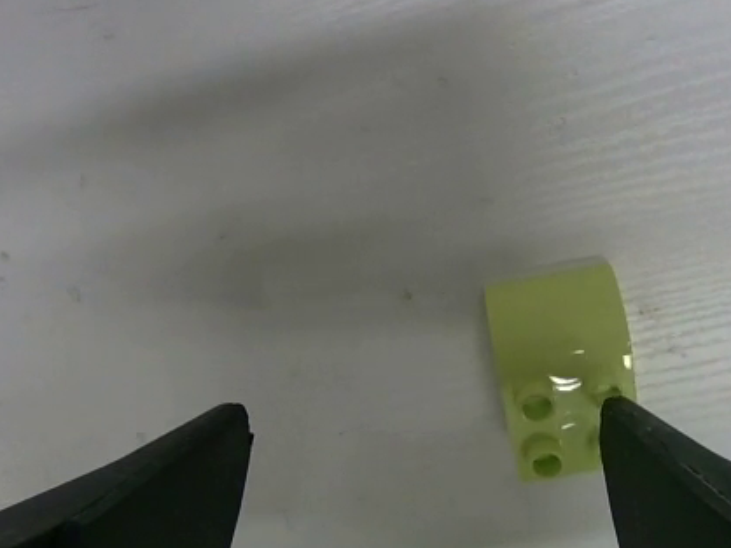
- Along the approach direction, how far is the pale yellow-green brick past the fingertips?
- 16mm.
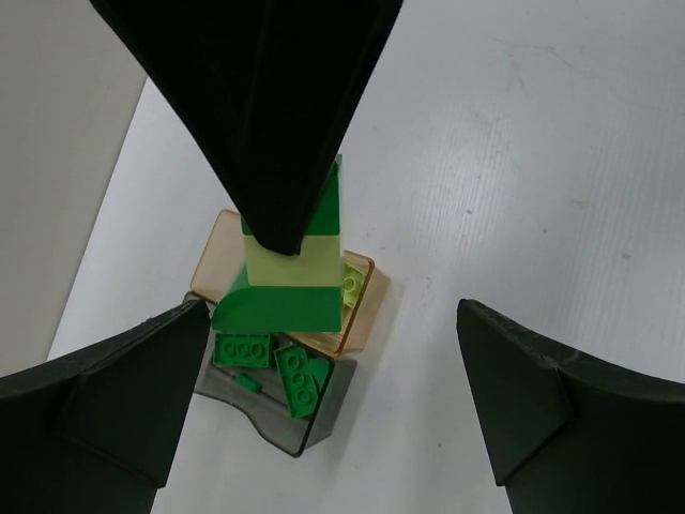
- Along the approach direction, how far is the bins at 310,428 past the fingertips?
- 18mm.
